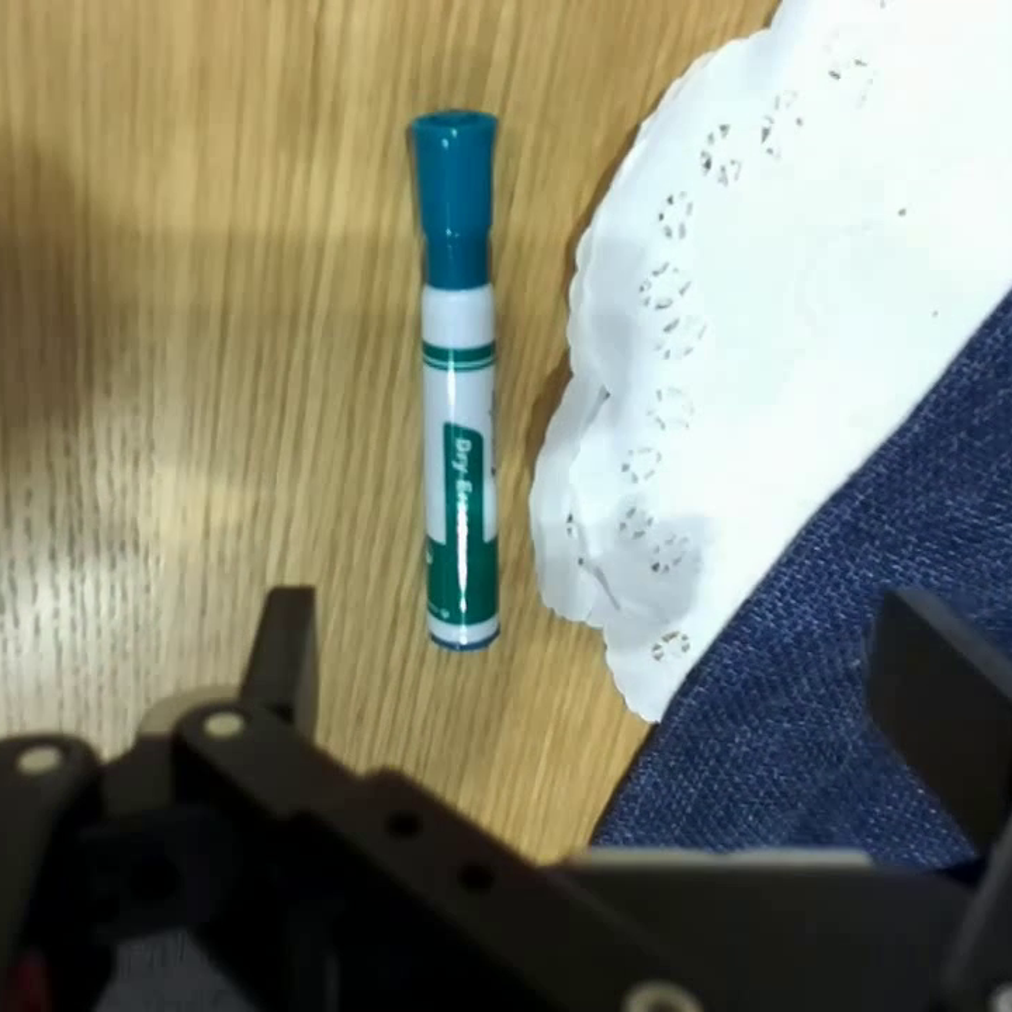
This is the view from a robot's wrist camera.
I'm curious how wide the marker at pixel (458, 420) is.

~1.6 cm

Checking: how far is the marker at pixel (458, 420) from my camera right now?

~23.1 cm

